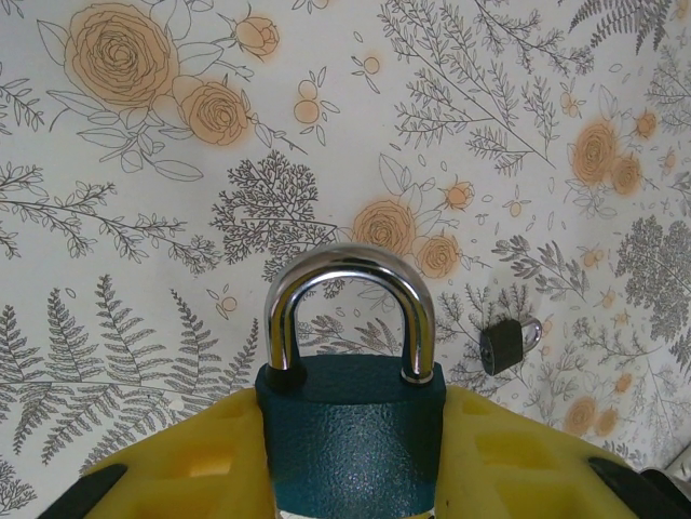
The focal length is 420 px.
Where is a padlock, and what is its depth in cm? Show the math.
Position in the image: (353, 422)
Opposite edges: (256, 381), (444, 381)
Apparent size = 444 - 256 = 188 px
Actual size ≈ 3.8 cm
Distance = focal length · actual size / apparent size = 420 · 3.8 / 188 = 8.5 cm
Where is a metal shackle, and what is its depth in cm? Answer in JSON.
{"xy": [343, 260], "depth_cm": 7.6}
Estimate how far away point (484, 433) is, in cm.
7.1
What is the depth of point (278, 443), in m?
0.081
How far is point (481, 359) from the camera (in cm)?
29.2
